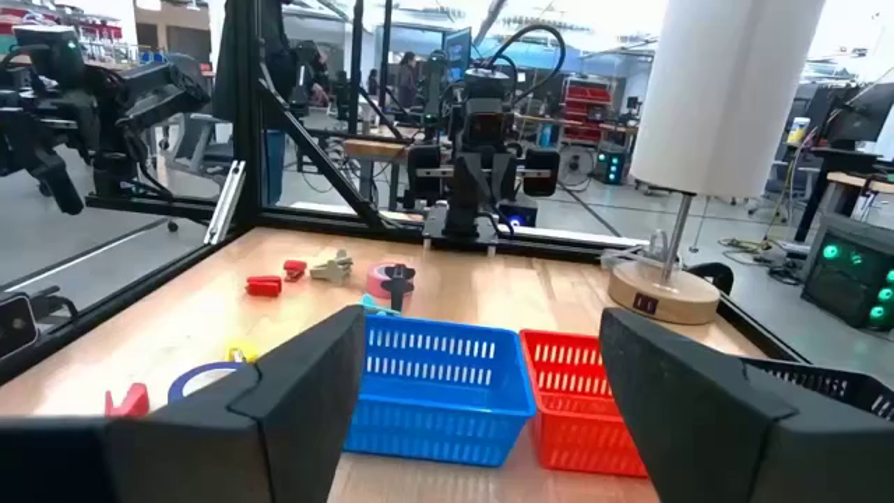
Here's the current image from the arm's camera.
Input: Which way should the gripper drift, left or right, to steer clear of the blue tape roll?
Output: Right
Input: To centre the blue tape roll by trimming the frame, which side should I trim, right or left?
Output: Right
